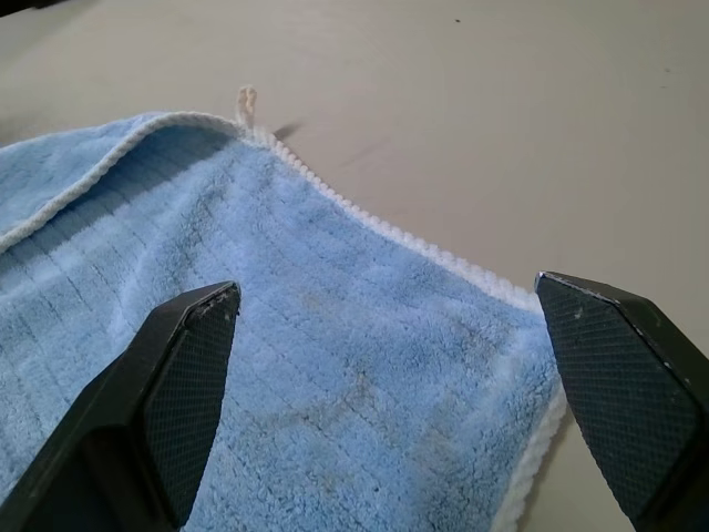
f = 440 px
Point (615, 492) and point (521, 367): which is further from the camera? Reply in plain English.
My answer is point (521, 367).
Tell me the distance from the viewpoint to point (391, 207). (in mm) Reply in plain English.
220 millimeters, roughly.
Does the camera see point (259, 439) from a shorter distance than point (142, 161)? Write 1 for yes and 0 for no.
1
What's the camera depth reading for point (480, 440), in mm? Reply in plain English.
Approximately 133 millimeters.
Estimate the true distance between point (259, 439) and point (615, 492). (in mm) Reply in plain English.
It's about 105 millimeters.
